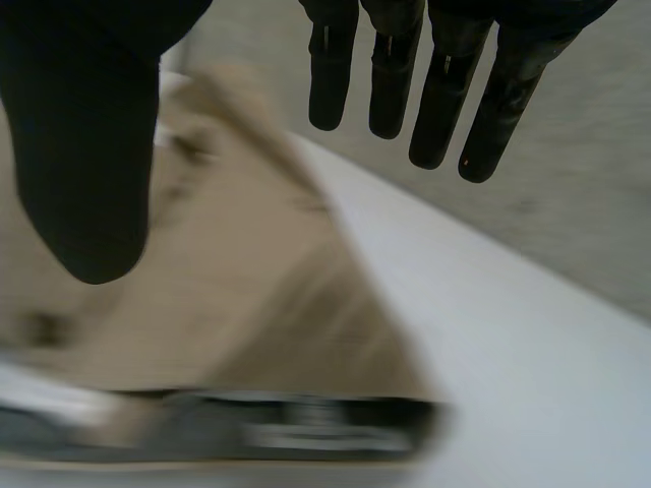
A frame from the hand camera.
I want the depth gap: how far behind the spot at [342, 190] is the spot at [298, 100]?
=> 0.147 meters farther.
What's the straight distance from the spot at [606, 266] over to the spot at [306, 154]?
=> They're about 0.497 meters apart.
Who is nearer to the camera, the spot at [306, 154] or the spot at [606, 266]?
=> The spot at [606, 266] sits closer.
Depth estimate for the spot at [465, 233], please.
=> It's 0.635 meters away.
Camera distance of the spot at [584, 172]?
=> Around 0.558 meters.
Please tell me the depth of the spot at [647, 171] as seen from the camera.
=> I'd estimate 0.521 meters.
